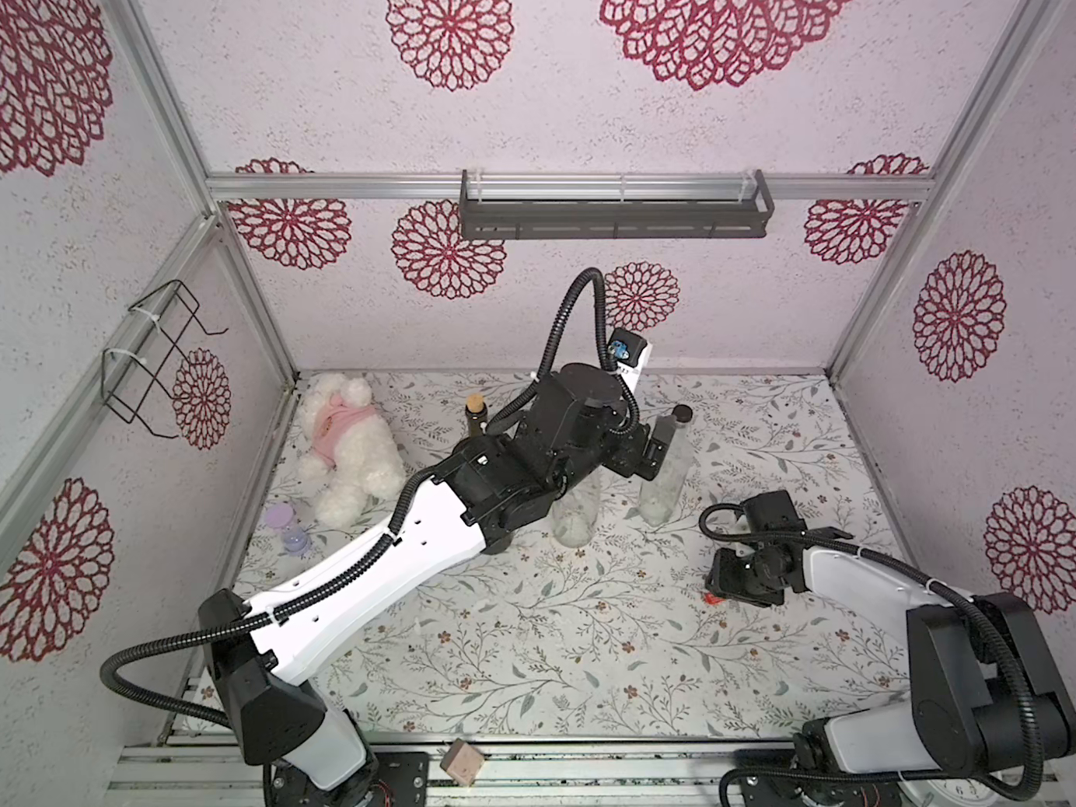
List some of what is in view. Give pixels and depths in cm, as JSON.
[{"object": "small wooden block", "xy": [463, 763], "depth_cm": 75.4}]
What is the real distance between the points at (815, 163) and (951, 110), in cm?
19.1
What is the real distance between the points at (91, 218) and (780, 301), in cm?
112.9
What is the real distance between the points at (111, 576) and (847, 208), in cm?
126.5
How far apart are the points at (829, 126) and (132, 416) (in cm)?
107.6
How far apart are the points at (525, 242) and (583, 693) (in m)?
0.757
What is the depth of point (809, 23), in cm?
78.8
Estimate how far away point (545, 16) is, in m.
0.777
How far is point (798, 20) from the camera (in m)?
0.785
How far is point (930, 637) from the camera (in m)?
0.457
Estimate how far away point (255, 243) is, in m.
1.045
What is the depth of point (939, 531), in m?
0.980
